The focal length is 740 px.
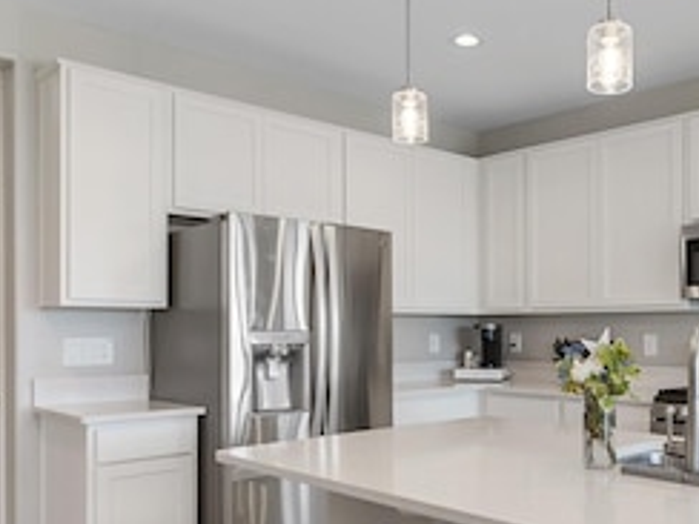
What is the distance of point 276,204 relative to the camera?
13.6 ft

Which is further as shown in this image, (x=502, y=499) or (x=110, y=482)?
(x=110, y=482)

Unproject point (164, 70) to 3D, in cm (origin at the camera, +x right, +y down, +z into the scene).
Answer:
(-88, -95, 416)

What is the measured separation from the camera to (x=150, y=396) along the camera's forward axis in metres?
3.96

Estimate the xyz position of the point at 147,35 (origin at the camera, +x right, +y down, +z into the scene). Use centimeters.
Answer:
(-93, -108, 406)

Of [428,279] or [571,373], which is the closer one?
[571,373]

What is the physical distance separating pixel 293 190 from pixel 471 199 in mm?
1382

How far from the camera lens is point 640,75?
4035mm

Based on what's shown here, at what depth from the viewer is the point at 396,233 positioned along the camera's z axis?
4.62m

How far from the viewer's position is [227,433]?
3.33 metres

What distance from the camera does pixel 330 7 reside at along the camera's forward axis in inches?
139

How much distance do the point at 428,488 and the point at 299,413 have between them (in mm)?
2057

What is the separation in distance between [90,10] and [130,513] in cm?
226

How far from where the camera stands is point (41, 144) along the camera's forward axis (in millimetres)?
3733

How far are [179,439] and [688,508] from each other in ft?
8.41

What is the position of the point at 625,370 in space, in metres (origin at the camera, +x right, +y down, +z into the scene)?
(0.66, 0.26, 1.67)

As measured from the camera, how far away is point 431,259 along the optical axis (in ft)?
15.6

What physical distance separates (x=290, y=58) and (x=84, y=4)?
3.26ft

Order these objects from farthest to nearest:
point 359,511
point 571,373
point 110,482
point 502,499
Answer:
point 110,482 → point 359,511 → point 571,373 → point 502,499

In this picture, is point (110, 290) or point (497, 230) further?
point (497, 230)

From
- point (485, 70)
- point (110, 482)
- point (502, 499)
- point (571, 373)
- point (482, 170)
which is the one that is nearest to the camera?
point (502, 499)

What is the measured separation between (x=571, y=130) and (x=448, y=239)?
1.09 m

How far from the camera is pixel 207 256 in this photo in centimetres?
351
